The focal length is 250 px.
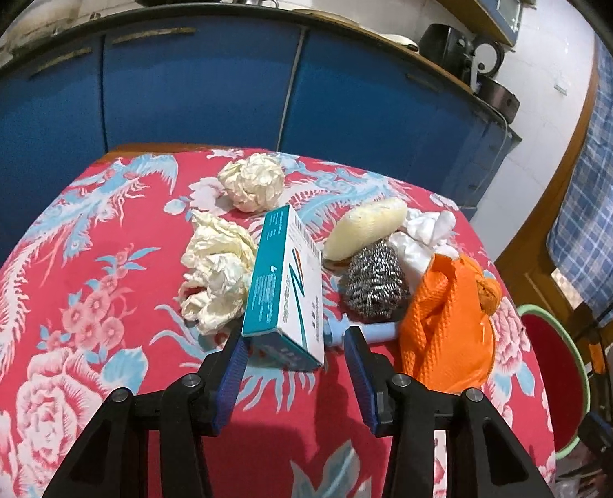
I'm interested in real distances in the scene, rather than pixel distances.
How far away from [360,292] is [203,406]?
114 millimetres

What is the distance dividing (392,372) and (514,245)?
145.7 centimetres

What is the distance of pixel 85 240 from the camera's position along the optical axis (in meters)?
0.160

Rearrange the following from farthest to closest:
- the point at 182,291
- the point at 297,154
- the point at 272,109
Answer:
the point at 297,154, the point at 272,109, the point at 182,291

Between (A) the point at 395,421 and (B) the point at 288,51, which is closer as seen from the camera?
(A) the point at 395,421

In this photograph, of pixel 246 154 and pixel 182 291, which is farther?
pixel 246 154

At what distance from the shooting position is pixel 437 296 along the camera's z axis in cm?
13.1

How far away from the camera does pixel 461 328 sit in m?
0.126

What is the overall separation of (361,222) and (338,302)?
0.190 feet

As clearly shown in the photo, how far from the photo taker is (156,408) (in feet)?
0.197

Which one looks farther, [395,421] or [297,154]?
[297,154]

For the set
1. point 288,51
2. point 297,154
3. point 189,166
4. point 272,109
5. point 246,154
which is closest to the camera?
point 189,166

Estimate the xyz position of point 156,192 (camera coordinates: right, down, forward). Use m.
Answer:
(-0.156, -0.062, 0.226)

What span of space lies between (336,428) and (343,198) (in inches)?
9.20

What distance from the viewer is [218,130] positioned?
0.457 m

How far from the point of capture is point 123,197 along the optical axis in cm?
21.0

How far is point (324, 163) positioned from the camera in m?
0.343

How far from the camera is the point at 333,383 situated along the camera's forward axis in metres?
0.131

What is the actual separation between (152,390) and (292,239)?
11.8 centimetres

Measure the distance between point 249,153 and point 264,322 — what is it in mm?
281

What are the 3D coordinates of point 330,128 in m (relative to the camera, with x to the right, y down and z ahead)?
(0.059, -0.293, 0.562)

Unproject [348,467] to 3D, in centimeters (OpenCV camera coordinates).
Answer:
(2.3, 11.4, 9.4)

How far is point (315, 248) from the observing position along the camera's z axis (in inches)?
6.80
